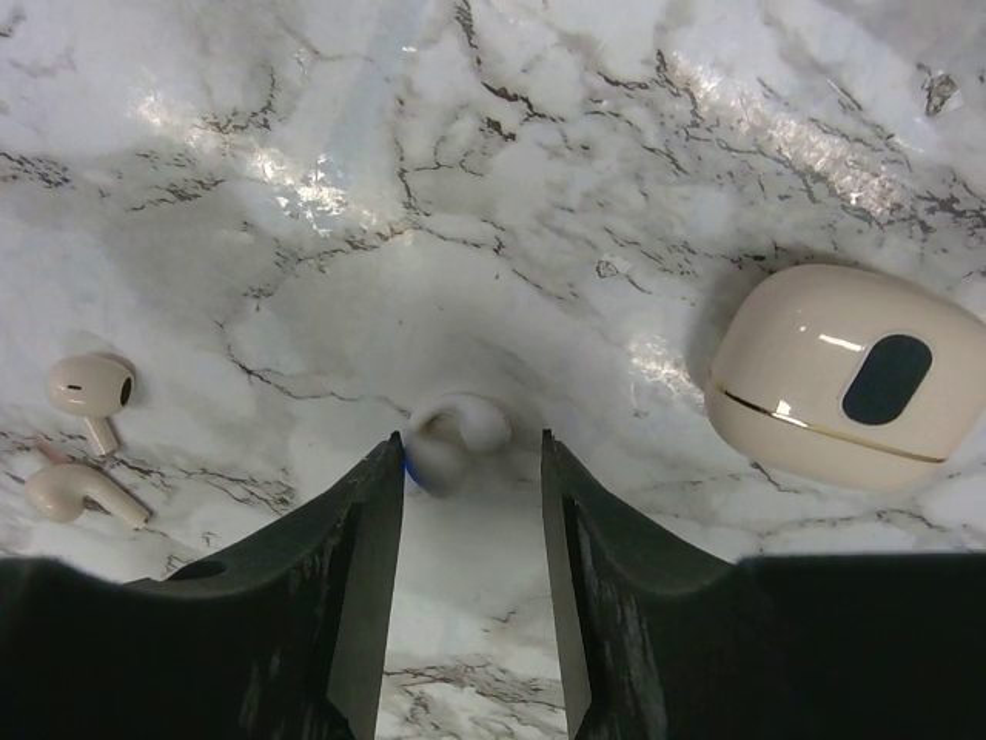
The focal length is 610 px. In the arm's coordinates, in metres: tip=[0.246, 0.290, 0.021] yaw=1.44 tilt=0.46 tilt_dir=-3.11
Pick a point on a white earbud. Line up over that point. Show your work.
White earbud: at (90, 386)
Spot straight below the gripper: (476, 437)
Error right in the picture ≈ -0.093 m
Error up in the picture ≈ 0.017 m
Picture right, in the arm's axes = (cos(yaw), sin(yaw)) = (cos(1.44), sin(1.44)) = (0.130, 0.991)
Picture up, in the arm's axes = (-sin(yaw), cos(yaw)) = (-0.991, 0.130)
Move = error right × picture right + error up × picture up = -0.093 × (0.130, 0.991) + 0.017 × (-0.991, 0.130) = (-0.029, -0.090) m
Target = tip + move = (0.246, 0.290) + (-0.029, -0.090) = (0.217, 0.200) m
Distance to move = √((-0.029)² + (-0.090)²) = 0.095 m
Lined up already (within 0.02 m)? 0.095 ≥ 0.02, so no
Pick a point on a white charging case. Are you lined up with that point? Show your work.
White charging case: at (848, 381)
Spot straight below the gripper: (476, 437)
Error right in the picture ≈ 0.076 m
Error up in the picture ≈ 0.028 m
Picture right, in the arm's axes = (cos(yaw), sin(yaw)) = (cos(1.44), sin(1.44)) = (0.130, 0.991)
Picture up, in the arm's axes = (-sin(yaw), cos(yaw)) = (-0.991, 0.130)
Move = error right × picture right + error up × picture up = 0.076 × (0.130, 0.991) + 0.028 × (-0.991, 0.130) = (-0.018, 0.079) m
Target = tip + move = (0.246, 0.290) + (-0.018, 0.079) = (0.228, 0.369) m
Distance to move = √((-0.018)² + 0.079²) = 0.081 m
Lined up (within 0.02 m)? 0.081 ≥ 0.02, so no
